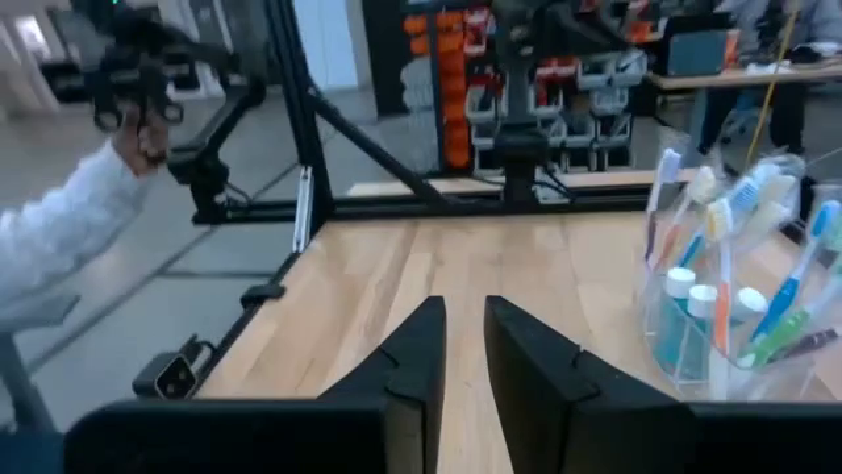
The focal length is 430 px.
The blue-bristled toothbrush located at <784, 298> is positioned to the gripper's right.
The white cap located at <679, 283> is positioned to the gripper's right.
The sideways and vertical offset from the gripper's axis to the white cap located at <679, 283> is 218 mm to the right and 115 mm down.
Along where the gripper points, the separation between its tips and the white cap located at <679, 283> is 245 mm.
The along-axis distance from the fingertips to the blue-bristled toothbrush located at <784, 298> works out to 202 mm.
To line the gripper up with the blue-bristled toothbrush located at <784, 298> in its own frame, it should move 276 mm to the right and 106 mm down.
